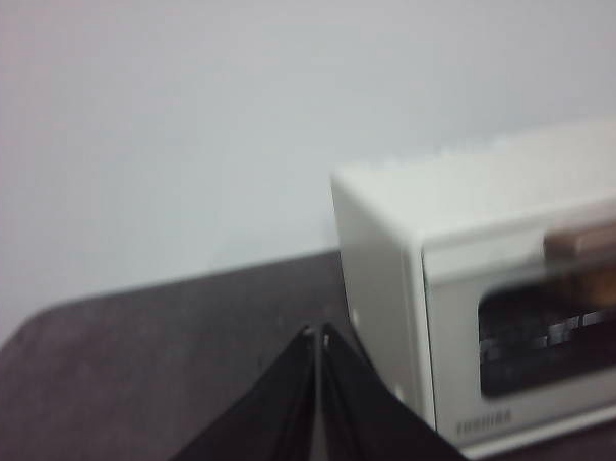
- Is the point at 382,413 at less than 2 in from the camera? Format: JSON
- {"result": false}
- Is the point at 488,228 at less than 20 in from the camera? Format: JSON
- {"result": true}
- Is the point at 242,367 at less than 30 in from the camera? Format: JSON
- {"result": true}
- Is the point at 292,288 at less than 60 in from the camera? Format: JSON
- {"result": true}
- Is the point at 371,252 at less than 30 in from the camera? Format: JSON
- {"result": true}
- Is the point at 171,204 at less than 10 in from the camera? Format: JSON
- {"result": false}
